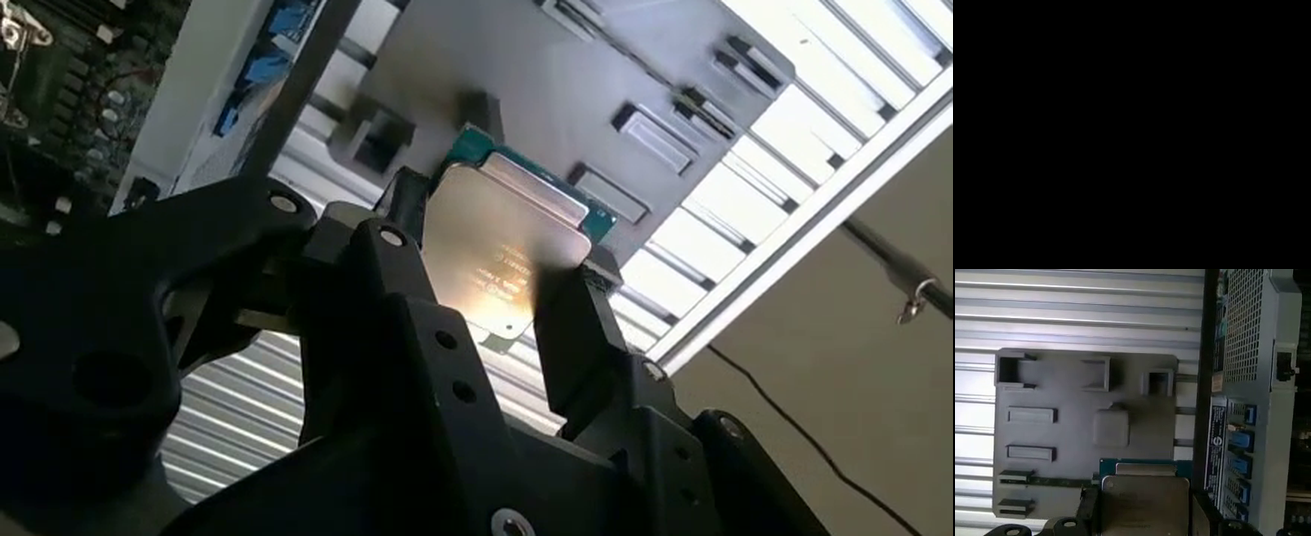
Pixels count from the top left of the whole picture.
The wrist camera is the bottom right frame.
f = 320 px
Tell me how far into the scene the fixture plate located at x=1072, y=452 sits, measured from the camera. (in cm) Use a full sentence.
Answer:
The camera sees the fixture plate located at x=1072, y=452 at a depth of 38.9 centimeters.
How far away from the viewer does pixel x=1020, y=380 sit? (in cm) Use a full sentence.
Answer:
From the lens, pixel x=1020, y=380 is about 38.4 centimeters away.
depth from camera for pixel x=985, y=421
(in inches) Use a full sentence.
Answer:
From the viewpoint of this photo, pixel x=985, y=421 is 15.5 inches away.
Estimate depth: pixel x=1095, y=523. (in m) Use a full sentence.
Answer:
The range from the camera to pixel x=1095, y=523 is 0.141 meters.
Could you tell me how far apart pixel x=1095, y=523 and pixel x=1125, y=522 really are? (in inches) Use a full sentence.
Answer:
As the crow flies, pixel x=1095, y=523 to pixel x=1125, y=522 is 0.8 inches.
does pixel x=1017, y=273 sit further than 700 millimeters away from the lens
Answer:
nope
